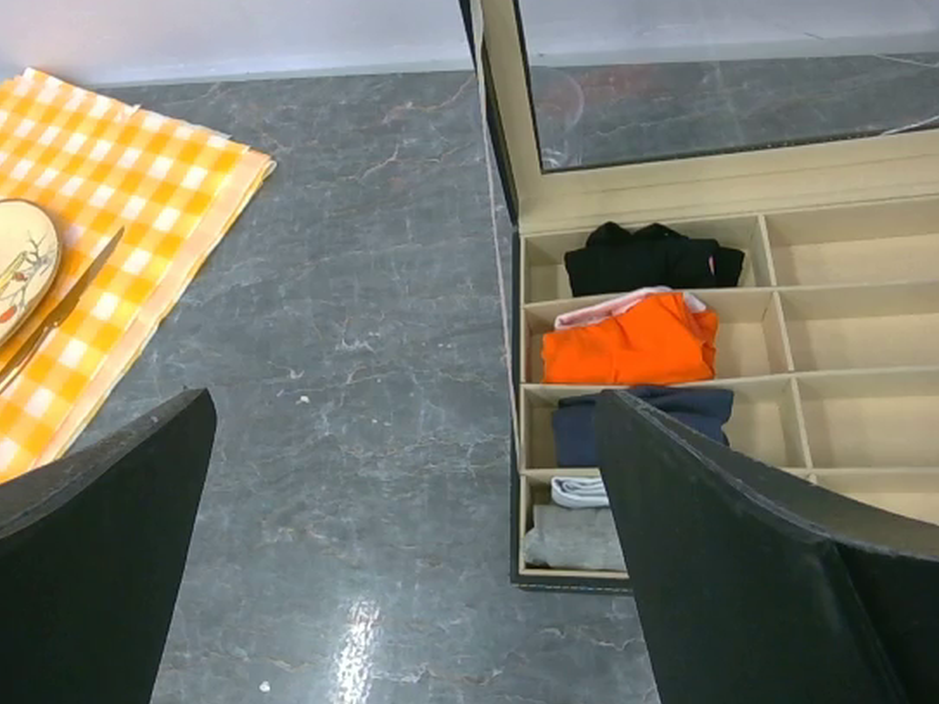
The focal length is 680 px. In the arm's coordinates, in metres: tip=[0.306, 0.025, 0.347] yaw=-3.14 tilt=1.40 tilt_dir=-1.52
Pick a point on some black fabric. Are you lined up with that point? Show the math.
Black fabric: at (616, 262)
Spot straight below the gripper: (548, 583)
Error right in the picture ~ 0.068 m
Error up in the picture ~ 0.201 m
Picture right, in the arm's axes = (cos(yaw), sin(yaw)) = (cos(-3.14), sin(-3.14)) = (-1.000, -0.002)
Picture up, in the arm's axes = (-sin(yaw), cos(yaw)) = (0.002, -1.000)
Move = error right * picture right + error up * picture up = 0.068 * (-1.000, -0.002) + 0.201 * (0.002, -1.000) = (-0.068, -0.201) m
Goal = tip + move = (0.306, 0.025) + (-0.068, -0.201) = (0.238, -0.176) m
Length of the move = sqrt((-0.068)**2 + (-0.201)**2) = 0.212 m
Lined up (within 0.02 m)? 0.212 >= 0.02, so no
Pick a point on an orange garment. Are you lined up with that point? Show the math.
Orange garment: at (659, 341)
Spot straight below the gripper: (548, 583)
Error right in the picture ~ 0.084 m
Error up in the picture ~ 0.134 m
Picture right, in the arm's axes = (cos(yaw), sin(yaw)) = (cos(-3.14), sin(-3.14)) = (-1.000, -0.002)
Picture up, in the arm's axes = (-sin(yaw), cos(yaw)) = (0.002, -1.000)
Move = error right * picture right + error up * picture up = 0.084 * (-1.000, -0.002) + 0.134 * (0.002, -1.000) = (-0.084, -0.134) m
Goal = tip + move = (0.306, 0.025) + (-0.084, -0.134) = (0.222, -0.109) m
Length of the move = sqrt((-0.084)**2 + (-0.134)**2) = 0.158 m
Lined up (within 0.02 m)? 0.158 >= 0.02, so no
